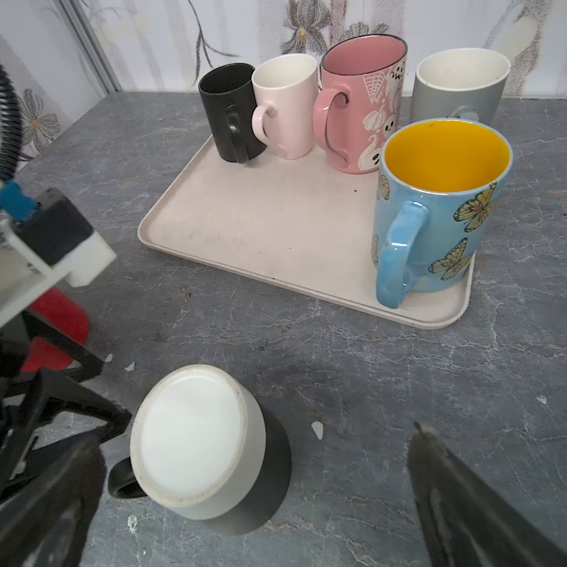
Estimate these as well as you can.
If a sheet were pulled sideways across the picture so it covered the black mug at pixel (231, 103) before the grey mug at pixel (461, 77), which side would it come from, right or left? left
Shove the grey mug at pixel (461, 77) away from the black mug at pixel (231, 103): does it go left or right in this picture? right
